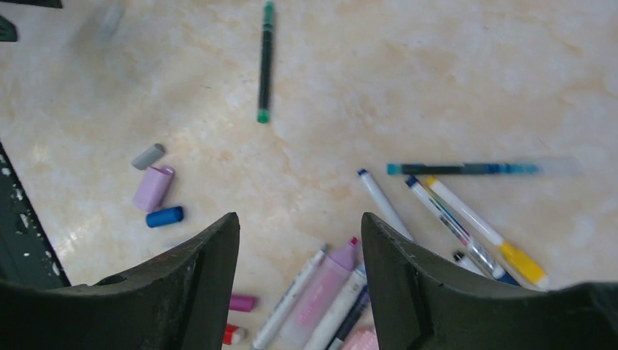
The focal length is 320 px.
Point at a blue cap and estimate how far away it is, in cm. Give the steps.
Location: (165, 216)
Opposite edges: (145, 221), (184, 212)
Size in pixels = √((184 - 145)² + (221 - 212)²) = 40 px
True size ≈ 3.6 cm
Distance = focal length × true size / size in pixels = 320 × 3.6 / 40 = 28.8 cm
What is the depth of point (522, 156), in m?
0.250
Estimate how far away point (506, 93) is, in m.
0.256
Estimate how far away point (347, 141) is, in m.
0.277
